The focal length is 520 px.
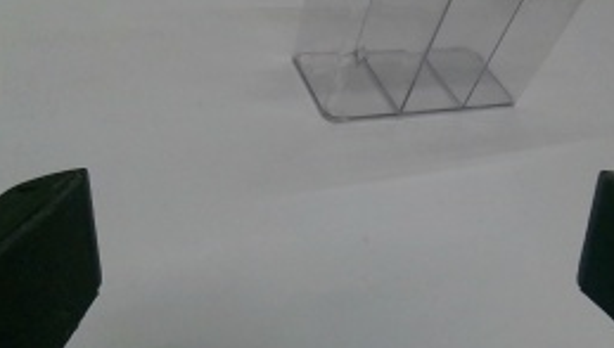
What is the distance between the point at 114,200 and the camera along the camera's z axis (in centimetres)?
20.5

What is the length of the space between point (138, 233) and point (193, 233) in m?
0.02

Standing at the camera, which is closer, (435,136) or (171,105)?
(171,105)

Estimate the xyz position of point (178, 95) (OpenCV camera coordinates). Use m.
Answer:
(-0.063, -0.039, 0.255)

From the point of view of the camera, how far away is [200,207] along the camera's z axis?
0.21 meters

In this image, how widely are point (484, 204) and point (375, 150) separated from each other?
0.192 ft

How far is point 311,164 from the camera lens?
0.24m

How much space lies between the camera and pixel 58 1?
28.9 centimetres

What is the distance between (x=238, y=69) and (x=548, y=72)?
0.688 feet

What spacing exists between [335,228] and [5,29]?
19.9cm

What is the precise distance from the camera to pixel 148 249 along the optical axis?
19.3 cm

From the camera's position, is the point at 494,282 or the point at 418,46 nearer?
the point at 494,282

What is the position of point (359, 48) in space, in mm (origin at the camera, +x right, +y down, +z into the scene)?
(25, -60, 247)

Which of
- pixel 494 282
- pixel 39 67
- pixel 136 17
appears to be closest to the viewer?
pixel 494 282

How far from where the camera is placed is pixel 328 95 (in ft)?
0.88

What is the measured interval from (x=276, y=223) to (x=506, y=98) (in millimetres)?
171

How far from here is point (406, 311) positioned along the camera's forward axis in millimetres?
196

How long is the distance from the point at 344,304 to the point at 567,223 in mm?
128

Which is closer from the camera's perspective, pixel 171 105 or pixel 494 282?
pixel 494 282

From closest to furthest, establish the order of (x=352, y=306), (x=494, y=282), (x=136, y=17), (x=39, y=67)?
(x=352, y=306)
(x=494, y=282)
(x=39, y=67)
(x=136, y=17)

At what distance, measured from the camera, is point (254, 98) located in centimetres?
26.6

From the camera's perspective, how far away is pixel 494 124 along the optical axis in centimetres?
29.1

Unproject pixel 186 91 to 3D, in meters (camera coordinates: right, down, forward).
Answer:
(-0.061, -0.041, 0.259)
